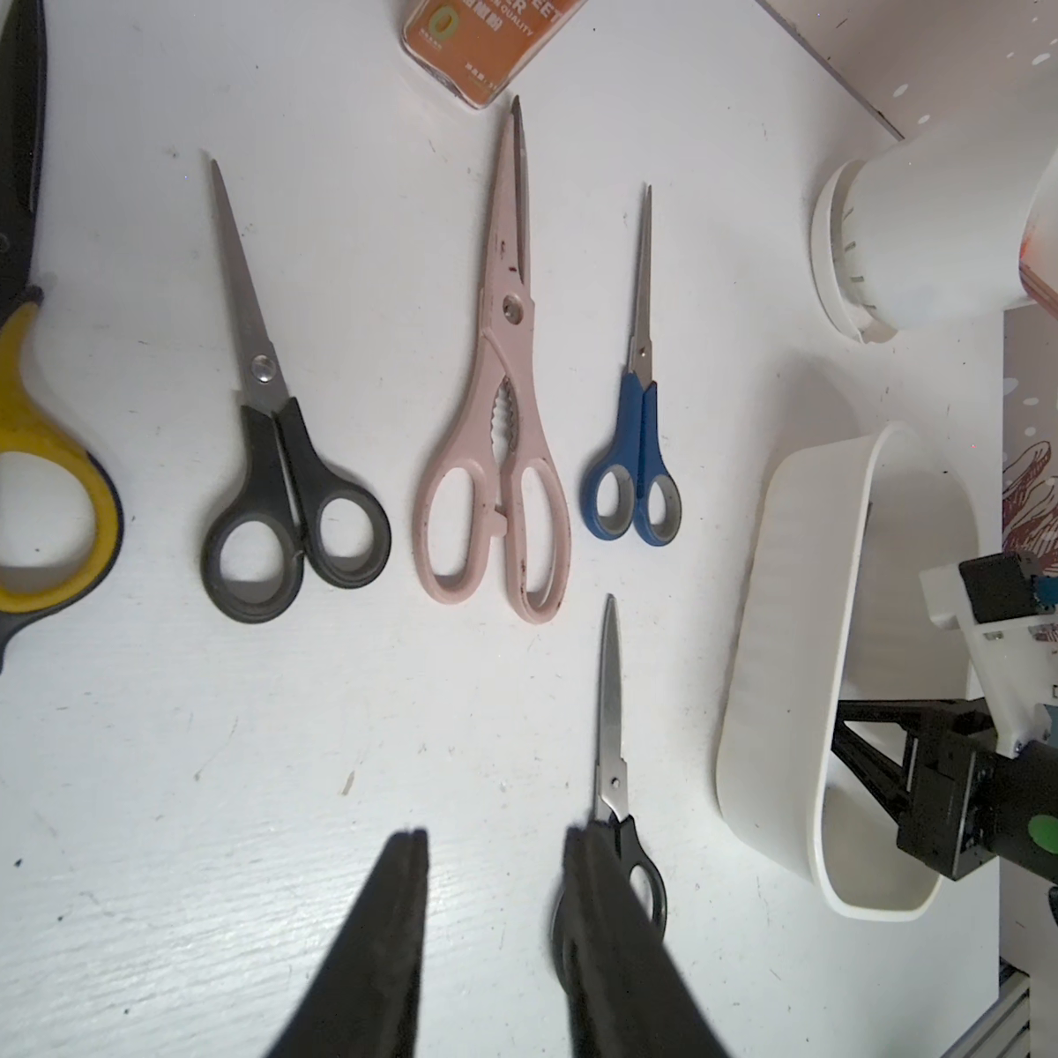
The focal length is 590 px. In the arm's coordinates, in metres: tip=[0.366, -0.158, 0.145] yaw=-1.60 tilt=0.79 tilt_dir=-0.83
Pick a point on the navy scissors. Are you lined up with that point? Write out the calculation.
Navy scissors: at (629, 460)
Where the gripper would land, going straight down: (274, 694)
Error right in the picture ≈ 0.162 m
Error up in the picture ≈ 0.085 m
Picture right, in the arm's axes = (cos(yaw), sin(yaw)) = (cos(-1.60), sin(-1.60)) = (-0.029, -1.000)
Picture up, in the arm's axes = (-sin(yaw), cos(yaw)) = (1.000, -0.029)
Move = error right × picture right + error up × picture up = 0.162 × (-0.029, -1.000) + 0.085 × (1.000, -0.029) = (0.080, -0.164) m
Goal = tip + move = (0.366, -0.158) + (0.080, -0.164) = (0.446, -0.322) m
Length of the move = √(0.080² + (-0.164)²) = 0.182 m
Lined up (within 0.02 m)? 0.182 ≥ 0.02, so no
